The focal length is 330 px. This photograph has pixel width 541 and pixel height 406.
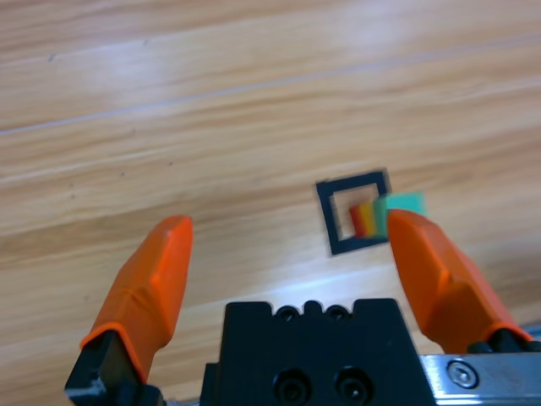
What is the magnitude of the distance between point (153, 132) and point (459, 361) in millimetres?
462

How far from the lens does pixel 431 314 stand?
0.100m

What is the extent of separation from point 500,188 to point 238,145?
37.4cm

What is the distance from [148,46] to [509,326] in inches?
20.90

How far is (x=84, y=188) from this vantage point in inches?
17.67

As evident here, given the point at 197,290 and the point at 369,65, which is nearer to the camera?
the point at 197,290

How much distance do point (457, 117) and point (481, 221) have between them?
0.152 m

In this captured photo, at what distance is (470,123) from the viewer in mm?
478

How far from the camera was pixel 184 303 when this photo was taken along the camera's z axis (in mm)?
432

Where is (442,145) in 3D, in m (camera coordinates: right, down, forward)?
(0.247, -0.085, 0.472)

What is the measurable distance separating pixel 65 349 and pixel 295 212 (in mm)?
345

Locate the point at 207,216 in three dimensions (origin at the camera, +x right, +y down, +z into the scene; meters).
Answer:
(-0.084, 0.014, 0.449)

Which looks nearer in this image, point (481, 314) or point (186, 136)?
point (481, 314)

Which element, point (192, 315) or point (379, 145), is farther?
point (379, 145)

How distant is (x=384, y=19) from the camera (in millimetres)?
496

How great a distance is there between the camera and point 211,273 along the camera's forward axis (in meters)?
0.439

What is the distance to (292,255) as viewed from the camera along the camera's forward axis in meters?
0.445

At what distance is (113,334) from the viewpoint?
3.16 inches

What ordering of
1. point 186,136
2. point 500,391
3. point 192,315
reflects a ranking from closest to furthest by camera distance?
point 500,391 < point 192,315 < point 186,136

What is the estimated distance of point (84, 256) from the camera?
1.432 feet

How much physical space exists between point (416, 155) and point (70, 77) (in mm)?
504

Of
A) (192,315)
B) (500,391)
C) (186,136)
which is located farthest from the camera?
(186,136)

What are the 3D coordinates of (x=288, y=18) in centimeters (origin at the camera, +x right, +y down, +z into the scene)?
(2.8, -27.9, 49.2)
